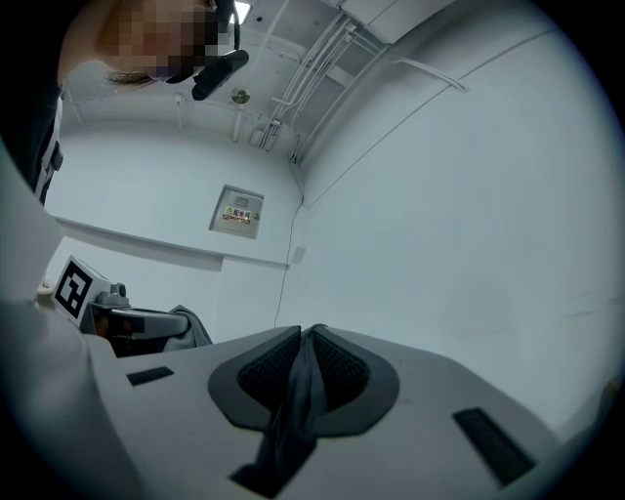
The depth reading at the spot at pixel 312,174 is 1.7 m.
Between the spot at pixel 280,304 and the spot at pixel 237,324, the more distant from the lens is the spot at pixel 280,304.
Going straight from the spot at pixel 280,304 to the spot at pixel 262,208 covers 1.0 m.
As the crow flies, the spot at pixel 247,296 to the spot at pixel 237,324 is 0.3 m.
